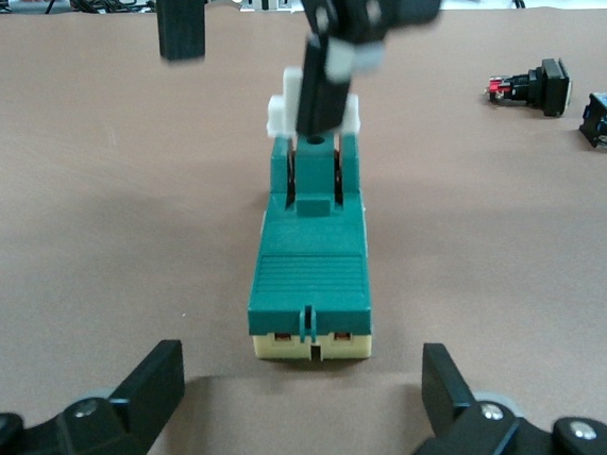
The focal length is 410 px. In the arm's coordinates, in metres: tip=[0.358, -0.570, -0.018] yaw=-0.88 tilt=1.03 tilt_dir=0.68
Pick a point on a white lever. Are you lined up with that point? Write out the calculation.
White lever: at (284, 111)
Going straight down, the gripper lands at: (302, 366)
Offset right in the picture ≈ -0.010 m
Offset up in the picture ≈ 0.089 m
Picture right, in the arm's axes = (cos(yaw), sin(yaw)) = (cos(-0.88), sin(-0.88)) = (0.637, -0.771)
Picture up, in the arm's axes = (-sin(yaw), cos(yaw)) = (0.771, 0.637)
Move = offset right × picture right + offset up × picture up = -0.010 × (0.637, -0.771) + 0.089 × (0.771, 0.637) = (0.062, 0.064) m
Goal = tip + move = (0.358, -0.570) + (0.062, 0.064) = (0.420, -0.506) m
Distance to move = √(0.062² + 0.064²) = 0.089 m
Lined up (within 0.02 m)? 0.089 ≥ 0.02, so no
